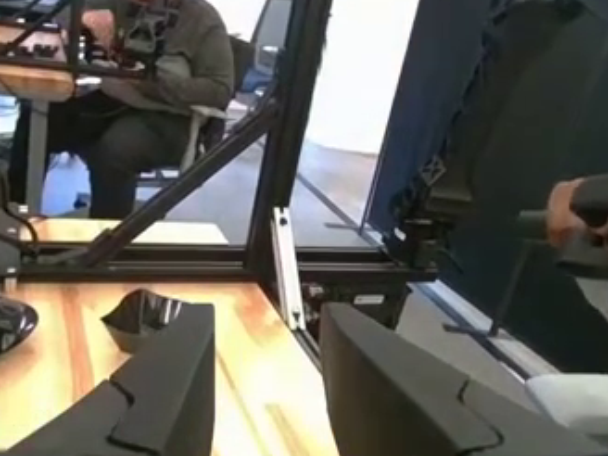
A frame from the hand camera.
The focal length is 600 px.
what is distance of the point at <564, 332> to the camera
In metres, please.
2.396 metres
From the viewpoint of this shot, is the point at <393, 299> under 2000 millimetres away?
Yes
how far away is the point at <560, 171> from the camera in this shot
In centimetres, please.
236.5 centimetres
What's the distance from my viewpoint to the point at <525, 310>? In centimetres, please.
254.4 centimetres
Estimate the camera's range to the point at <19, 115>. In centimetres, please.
167.7 centimetres
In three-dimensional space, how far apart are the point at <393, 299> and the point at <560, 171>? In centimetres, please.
170.8 centimetres
